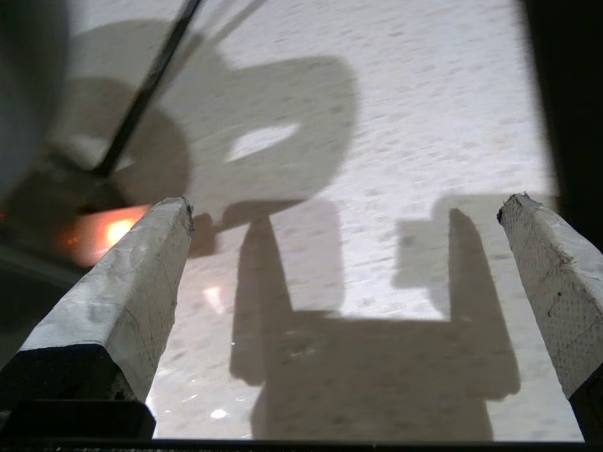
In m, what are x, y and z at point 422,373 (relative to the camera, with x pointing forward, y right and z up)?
(0.143, 0.043, -0.053)

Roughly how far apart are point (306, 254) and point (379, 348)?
47mm

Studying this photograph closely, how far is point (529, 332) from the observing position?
14.3 centimetres

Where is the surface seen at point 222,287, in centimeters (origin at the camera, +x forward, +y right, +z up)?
(17.0, -3.3, -2.5)

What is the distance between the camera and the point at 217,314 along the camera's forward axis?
166 millimetres

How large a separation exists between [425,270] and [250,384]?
80mm

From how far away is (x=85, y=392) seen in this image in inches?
2.54

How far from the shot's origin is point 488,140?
17.4 centimetres

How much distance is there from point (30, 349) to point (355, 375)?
0.107 m

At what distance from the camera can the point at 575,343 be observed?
0.268ft

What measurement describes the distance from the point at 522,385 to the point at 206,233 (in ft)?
0.450

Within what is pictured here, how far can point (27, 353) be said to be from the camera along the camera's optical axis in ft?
0.228

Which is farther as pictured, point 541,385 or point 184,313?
point 184,313

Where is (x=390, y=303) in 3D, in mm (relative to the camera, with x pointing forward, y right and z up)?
(155, 34, -30)

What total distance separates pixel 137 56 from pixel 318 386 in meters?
0.210

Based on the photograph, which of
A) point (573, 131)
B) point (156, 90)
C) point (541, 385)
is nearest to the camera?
point (541, 385)

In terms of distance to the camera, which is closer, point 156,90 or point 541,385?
point 541,385

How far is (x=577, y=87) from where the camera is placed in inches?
6.95

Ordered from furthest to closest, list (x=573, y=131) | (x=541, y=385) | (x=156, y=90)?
(x=156, y=90) → (x=573, y=131) → (x=541, y=385)

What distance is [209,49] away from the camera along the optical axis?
0.227 metres

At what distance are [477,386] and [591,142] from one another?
11.2cm

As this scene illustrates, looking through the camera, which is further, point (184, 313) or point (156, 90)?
point (156, 90)

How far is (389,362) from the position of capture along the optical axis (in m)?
0.147
